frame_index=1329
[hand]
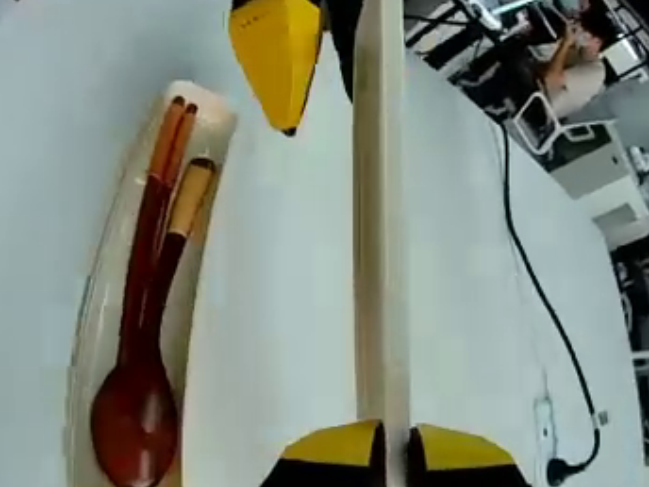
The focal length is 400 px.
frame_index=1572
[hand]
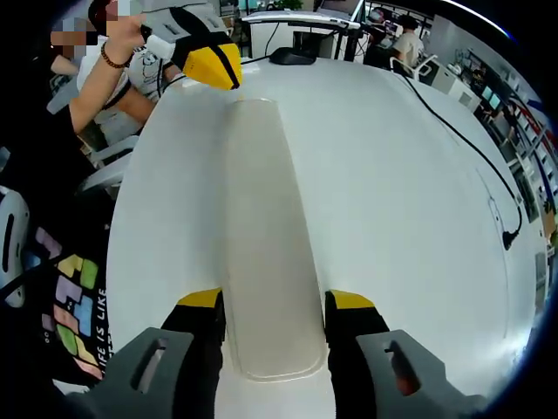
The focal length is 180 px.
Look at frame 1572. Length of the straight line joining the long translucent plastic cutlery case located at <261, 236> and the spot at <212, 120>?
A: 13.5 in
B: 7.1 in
B: 7.1 in
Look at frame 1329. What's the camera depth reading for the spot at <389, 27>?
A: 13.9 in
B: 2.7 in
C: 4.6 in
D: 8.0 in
C: 4.6 in
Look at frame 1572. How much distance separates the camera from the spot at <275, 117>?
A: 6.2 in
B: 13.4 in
A: 6.2 in
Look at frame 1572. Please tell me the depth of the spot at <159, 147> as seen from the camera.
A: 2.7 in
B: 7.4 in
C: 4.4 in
B: 7.4 in
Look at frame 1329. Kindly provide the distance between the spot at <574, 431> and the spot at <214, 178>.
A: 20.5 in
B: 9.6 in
A: 20.5 in
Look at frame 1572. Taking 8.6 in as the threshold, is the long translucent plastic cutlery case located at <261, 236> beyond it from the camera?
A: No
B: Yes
A: No
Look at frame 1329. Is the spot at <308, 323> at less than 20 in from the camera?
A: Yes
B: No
A: Yes
